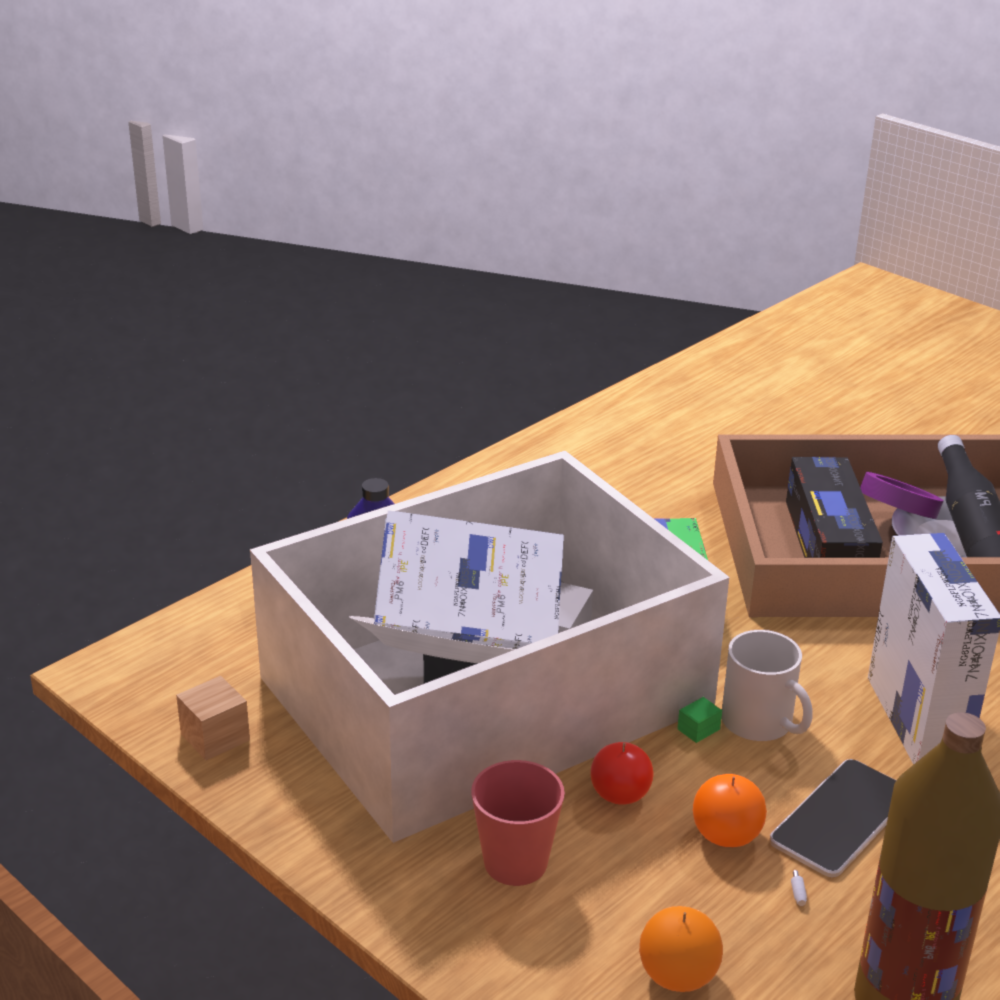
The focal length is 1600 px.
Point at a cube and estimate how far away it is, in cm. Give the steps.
Location: (213, 717)
Edge pixels: (199, 685), (227, 749)
Size in pixels = √((227 - 199)² + (749 - 685)²) = 70 px
True size ≈ 7.3 cm
Depth = focal length · true size / size in pixels = 1600 · 7.3 / 70 = 166.9 cm
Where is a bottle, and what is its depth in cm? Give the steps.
Location: (932, 871)
Edge pixels: (881, 850), (990, 871)
Size in pixels = √((990 - 881)² + (871 - 850)²) = 111 px
True size ≈ 8.5 cm
Depth = focal length · true size / size in pixels = 1600 · 8.5 / 111 = 122.5 cm
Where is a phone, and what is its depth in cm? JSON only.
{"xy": [837, 819], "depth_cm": 157.6}
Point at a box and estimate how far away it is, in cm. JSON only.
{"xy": [830, 510], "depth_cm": 194.1}
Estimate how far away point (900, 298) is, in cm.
263.2
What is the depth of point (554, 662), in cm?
155.7
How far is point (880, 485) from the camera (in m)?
1.968
